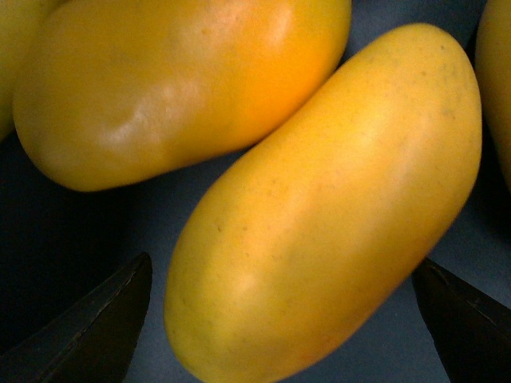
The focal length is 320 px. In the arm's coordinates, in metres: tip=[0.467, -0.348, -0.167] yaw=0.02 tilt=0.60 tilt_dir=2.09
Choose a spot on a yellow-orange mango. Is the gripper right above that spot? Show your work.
Yellow-orange mango: at (328, 215)
Where the gripper would land: (280, 266)
Error right in the image ≈ 0.016 m
Error up in the image ≈ 0.018 m
Image right, in the arm's axes = (cos(yaw), sin(yaw)) = (cos(0.02), sin(0.02)) = (1.000, 0.020)
Image up, in the arm's axes = (-sin(yaw), cos(yaw)) = (-0.020, 1.000)
Move = error right × image right + error up × image up = 0.016 × (1.000, 0.020) + 0.018 × (-0.020, 1.000) = (0.016, 0.018) m
Goal = tip + move = (0.467, -0.348) + (0.016, 0.018) = (0.483, -0.330) m
Length of the move = √(0.016² + 0.018²) = 0.024 m
Lined up (within 0.02 m)? 0.024 ≥ 0.02, so no
